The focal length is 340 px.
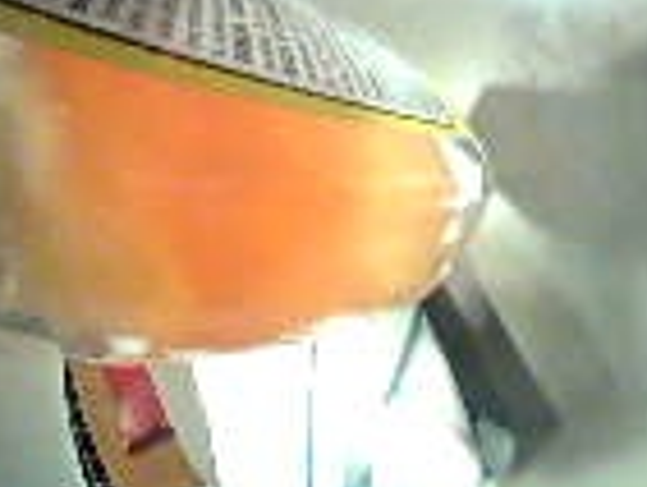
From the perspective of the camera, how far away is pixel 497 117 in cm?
12.9

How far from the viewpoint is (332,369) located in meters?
0.167

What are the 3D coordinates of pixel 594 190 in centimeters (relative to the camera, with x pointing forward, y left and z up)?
(10.4, -9.9, 1.3)

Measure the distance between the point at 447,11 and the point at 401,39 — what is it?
1.23 inches

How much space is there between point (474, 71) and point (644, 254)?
0.107 m

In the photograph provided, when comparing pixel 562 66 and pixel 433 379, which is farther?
pixel 433 379

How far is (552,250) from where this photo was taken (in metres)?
0.121

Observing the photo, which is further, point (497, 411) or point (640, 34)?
point (497, 411)

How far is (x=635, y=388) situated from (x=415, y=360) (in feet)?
0.293

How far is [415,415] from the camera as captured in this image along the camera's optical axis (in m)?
0.148

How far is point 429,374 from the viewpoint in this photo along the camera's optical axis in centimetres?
14.4

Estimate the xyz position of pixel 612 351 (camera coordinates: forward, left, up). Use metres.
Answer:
(0.108, -0.103, -0.052)

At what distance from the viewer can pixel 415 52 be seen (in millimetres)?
157

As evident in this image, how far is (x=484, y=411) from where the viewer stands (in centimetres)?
15.5

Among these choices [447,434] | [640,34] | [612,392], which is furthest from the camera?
[447,434]

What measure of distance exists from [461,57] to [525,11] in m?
0.038

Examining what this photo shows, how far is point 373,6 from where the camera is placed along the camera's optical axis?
0.574ft

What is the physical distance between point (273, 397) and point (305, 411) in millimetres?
28

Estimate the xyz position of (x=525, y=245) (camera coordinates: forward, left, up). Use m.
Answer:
(0.129, -0.080, -0.005)

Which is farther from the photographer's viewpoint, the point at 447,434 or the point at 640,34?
the point at 447,434

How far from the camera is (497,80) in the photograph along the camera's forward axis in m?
0.125

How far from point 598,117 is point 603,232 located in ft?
0.147

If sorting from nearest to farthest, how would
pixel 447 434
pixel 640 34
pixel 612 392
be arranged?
pixel 640 34 < pixel 612 392 < pixel 447 434
